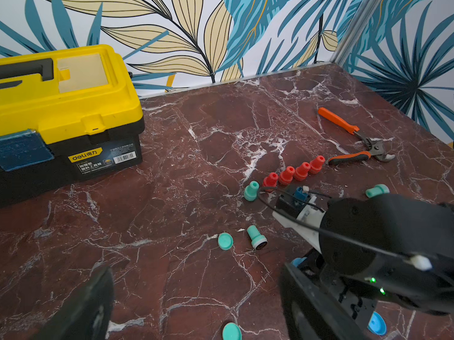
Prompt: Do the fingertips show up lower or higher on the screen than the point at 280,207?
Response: Lower.

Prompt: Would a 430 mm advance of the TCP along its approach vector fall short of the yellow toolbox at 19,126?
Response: No.

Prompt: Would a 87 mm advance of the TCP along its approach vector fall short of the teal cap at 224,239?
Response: Yes.

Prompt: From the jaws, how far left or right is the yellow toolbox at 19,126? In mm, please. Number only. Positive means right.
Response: -239

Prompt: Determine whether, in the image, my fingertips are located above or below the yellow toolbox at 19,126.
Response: Below.

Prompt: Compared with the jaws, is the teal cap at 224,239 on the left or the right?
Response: right

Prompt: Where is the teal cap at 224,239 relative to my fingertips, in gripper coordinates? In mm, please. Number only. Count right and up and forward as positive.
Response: [49, -199, 200]

